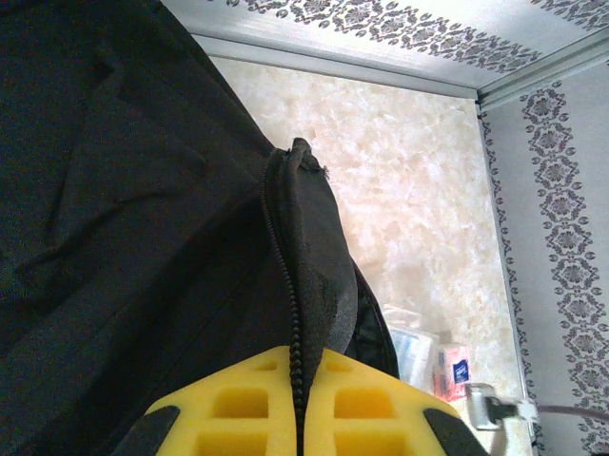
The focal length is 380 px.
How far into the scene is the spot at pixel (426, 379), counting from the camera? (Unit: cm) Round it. 53cm
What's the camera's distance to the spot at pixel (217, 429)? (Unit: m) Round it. 0.06m
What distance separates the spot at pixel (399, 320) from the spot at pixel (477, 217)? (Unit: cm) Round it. 25cm
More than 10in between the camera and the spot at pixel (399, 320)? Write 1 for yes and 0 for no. 1
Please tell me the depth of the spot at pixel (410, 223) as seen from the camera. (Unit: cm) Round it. 55cm
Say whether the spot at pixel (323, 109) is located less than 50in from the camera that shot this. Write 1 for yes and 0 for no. 1
